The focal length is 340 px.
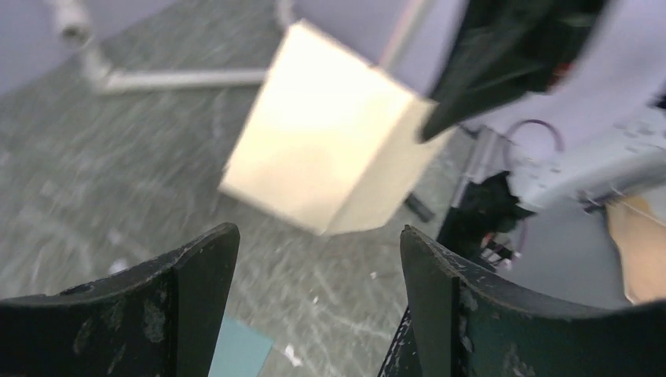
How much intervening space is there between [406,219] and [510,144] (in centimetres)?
38.5

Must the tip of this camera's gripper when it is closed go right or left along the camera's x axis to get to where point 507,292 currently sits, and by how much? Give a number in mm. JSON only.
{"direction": "right", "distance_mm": 46}

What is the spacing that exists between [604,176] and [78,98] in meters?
0.792

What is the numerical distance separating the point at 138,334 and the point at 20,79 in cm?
66.7

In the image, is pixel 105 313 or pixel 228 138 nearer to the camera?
pixel 105 313

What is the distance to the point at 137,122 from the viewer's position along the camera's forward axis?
55.8 cm

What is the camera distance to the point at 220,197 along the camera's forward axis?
21.37 inches

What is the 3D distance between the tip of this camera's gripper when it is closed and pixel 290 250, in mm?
400

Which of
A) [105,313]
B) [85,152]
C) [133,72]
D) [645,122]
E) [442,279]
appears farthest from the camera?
[133,72]

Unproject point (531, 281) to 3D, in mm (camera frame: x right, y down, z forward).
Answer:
(384, 175, 648)

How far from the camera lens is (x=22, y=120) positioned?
1.654 ft

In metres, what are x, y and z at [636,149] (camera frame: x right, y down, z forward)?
(0.368, -0.050, 0.405)

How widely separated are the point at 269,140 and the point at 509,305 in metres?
0.164

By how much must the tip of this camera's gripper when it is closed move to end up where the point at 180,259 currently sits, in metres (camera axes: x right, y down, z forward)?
(-0.038, 0.003, -0.050)

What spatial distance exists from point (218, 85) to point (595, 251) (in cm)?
86.8

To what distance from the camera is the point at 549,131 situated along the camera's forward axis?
2.448 ft

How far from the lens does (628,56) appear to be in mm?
578

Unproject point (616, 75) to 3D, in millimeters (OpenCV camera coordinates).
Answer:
(514, -207, 605)

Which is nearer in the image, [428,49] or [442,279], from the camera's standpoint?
[442,279]

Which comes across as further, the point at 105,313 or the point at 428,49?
the point at 428,49

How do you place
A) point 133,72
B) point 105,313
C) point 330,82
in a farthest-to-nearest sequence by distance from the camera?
point 133,72, point 330,82, point 105,313

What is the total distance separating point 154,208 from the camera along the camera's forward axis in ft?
1.653

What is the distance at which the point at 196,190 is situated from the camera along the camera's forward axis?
21.11 inches

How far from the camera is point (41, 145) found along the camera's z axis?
0.496m

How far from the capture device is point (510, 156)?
796mm

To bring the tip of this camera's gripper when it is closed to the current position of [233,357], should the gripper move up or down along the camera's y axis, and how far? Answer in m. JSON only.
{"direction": "down", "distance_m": 0.203}

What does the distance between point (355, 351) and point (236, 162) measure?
0.393m
